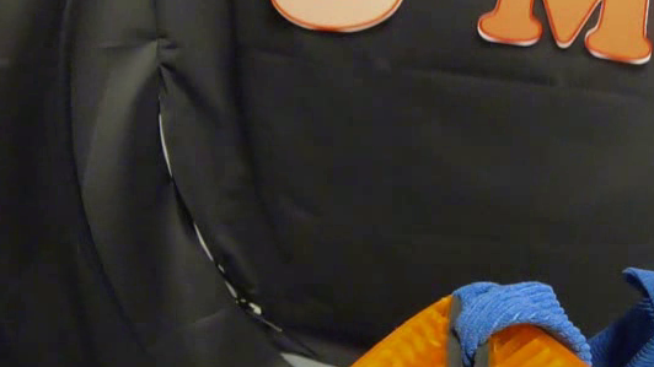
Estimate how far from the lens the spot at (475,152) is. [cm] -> 72.9 cm
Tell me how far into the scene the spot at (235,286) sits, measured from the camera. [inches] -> 40.8 in
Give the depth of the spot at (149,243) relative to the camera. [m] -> 0.850 m
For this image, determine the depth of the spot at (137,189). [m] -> 0.809 m
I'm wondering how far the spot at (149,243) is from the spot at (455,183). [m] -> 0.710 m
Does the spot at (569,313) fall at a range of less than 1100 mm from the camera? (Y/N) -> Y
